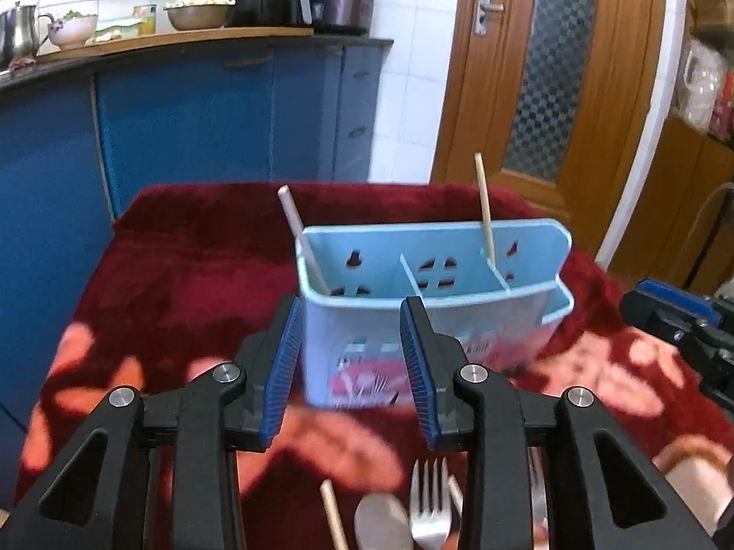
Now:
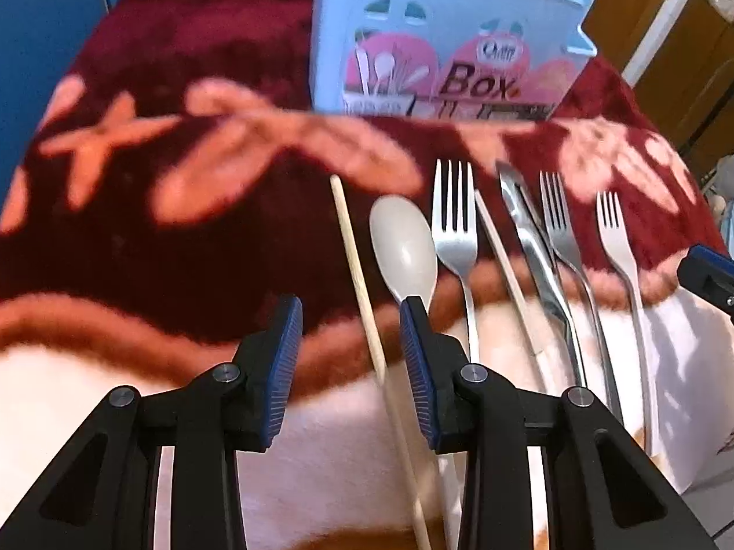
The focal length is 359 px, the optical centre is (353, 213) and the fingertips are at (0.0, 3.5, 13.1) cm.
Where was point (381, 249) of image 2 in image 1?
[364, 546]
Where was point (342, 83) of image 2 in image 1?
[330, 390]
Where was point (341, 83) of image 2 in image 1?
[329, 390]
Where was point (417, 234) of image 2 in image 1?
[396, 529]
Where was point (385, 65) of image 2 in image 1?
[367, 379]
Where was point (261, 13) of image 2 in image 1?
[253, 279]
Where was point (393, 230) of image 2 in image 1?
[375, 527]
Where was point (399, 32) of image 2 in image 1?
[376, 359]
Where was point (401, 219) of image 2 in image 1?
[382, 516]
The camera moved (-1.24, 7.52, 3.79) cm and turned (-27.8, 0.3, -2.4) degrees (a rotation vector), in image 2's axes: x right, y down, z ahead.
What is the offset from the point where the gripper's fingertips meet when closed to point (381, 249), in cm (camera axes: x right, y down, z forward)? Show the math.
Match in image 1: (364, 546)
Lens distortion: too large to triangulate
Estimated depth ≈ 15.1 cm
Right of the camera = (x - centre x) × depth / focal length = (381 - 353) × 15.1 / 359 = 1.2 cm
Down from the camera = (y - centre y) × depth / focal length = (249 - 213) × 15.1 / 359 = 1.5 cm
Offset = (right, down, depth) - fingertips = (1.2, 1.5, 15.1) - (0.0, 3.5, 13.1) = (1.2, -2.0, 2.0) cm
If I closed now, would that point be between the fingertips? no
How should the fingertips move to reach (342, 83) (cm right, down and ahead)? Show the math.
Match in image 1: (330, 390)
Lens distortion: too large to triangulate
Estimated depth ≈ 19.2 cm
Right of the camera ≈ -0.7 cm
Down from the camera ≈ -7.3 cm
Offset = (right, down, depth) - fingertips = (-0.7, -7.3, 19.2) - (0.0, 3.5, 13.1) = (-0.7, -10.8, 6.1) cm
If I closed now, would that point be between the fingertips? no
